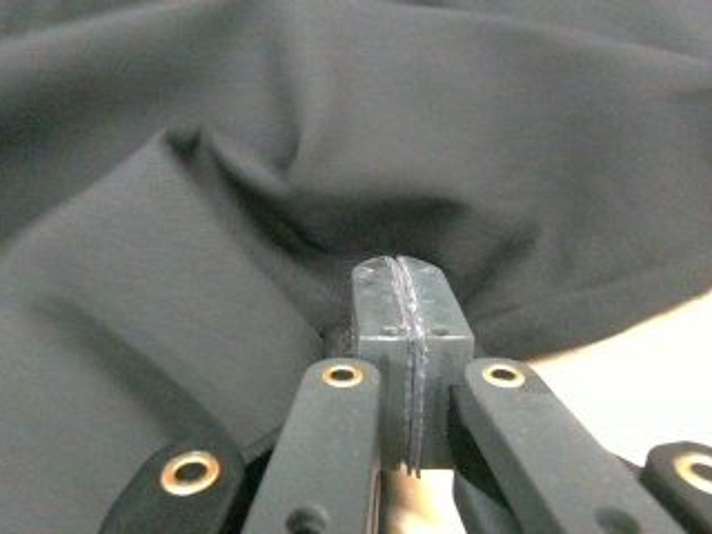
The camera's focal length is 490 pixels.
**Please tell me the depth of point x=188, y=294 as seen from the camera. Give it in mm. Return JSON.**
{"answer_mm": 125}

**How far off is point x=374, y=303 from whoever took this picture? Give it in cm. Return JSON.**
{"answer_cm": 9.5}

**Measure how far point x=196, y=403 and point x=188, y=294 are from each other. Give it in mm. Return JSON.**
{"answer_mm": 29}

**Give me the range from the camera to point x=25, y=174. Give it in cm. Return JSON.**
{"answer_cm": 16.4}

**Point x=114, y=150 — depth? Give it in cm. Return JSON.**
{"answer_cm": 16.6}

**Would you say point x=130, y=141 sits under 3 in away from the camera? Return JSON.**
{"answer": false}

